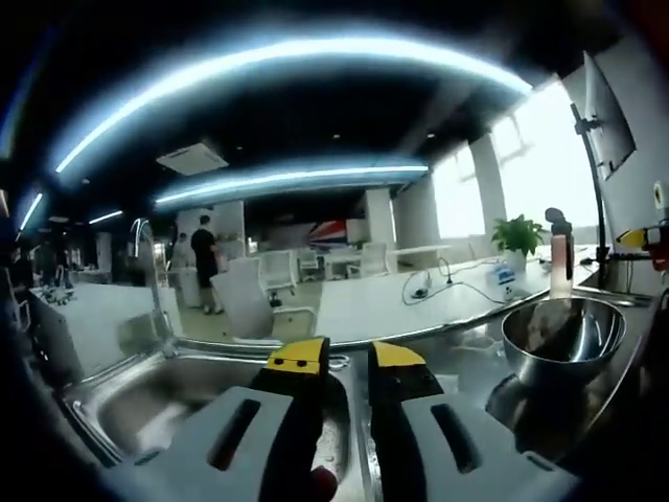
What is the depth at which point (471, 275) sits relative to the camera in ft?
3.616

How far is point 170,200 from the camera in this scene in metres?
3.557

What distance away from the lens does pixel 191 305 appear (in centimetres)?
319.5

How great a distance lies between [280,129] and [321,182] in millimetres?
1999

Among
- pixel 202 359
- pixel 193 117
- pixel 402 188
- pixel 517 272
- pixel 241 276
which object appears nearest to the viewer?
pixel 202 359

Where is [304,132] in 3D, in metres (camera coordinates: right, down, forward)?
(-0.570, -1.649, 3.069)

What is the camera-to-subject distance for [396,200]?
6.432m

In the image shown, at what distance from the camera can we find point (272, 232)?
4.887 m

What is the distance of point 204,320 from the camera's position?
272.7 cm

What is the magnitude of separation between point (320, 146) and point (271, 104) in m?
1.377

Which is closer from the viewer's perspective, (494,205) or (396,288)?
(396,288)

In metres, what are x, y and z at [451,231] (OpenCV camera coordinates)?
(2.361, -0.188, 4.388)

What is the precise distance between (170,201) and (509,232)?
531.0 cm

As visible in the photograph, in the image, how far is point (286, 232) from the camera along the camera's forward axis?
496.7cm

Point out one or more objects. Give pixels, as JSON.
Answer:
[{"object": "sink", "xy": [145, 397]}]

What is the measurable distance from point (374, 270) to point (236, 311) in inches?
90.85

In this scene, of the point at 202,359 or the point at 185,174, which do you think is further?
the point at 185,174

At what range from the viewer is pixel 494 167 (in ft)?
9.642
